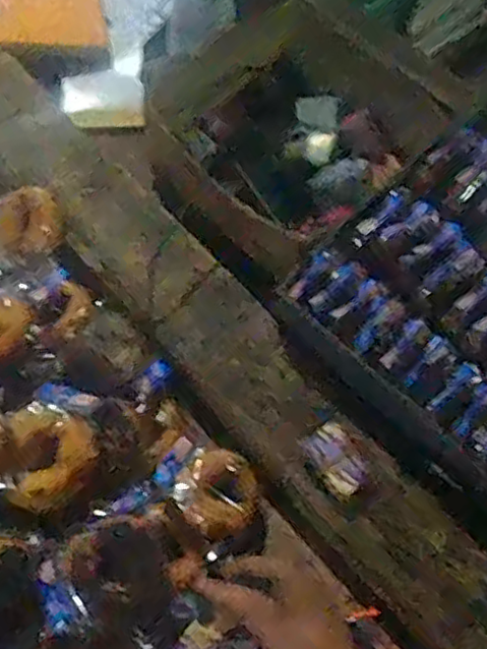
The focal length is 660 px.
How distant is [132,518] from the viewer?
1.898ft

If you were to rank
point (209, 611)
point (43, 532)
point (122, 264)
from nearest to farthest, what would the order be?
point (209, 611)
point (43, 532)
point (122, 264)

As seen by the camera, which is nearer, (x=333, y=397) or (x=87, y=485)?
(x=87, y=485)

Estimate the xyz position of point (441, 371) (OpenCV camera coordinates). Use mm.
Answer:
(177, 42, 613)

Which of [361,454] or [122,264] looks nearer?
[361,454]

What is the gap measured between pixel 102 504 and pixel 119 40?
2.131ft

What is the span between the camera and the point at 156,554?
1.883 ft

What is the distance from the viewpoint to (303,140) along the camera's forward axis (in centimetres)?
78.3

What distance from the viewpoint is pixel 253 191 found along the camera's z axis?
0.748 metres

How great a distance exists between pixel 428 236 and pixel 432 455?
0.202 meters

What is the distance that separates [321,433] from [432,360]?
12.0 centimetres

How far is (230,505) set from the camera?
0.615 meters

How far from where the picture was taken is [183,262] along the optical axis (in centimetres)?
68.8

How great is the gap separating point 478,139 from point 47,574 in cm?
55.3

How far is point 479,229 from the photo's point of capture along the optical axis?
0.644 m

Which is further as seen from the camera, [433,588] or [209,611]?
[433,588]

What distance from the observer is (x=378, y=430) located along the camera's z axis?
0.619 m

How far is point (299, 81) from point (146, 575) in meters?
0.567

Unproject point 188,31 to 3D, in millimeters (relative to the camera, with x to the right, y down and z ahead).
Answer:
(-65, -344, 765)

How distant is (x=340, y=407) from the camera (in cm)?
62.8

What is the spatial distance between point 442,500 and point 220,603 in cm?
23.8

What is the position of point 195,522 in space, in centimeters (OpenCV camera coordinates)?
(-4.3, 17.6, 59.7)

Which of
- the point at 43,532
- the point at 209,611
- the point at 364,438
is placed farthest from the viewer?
the point at 364,438
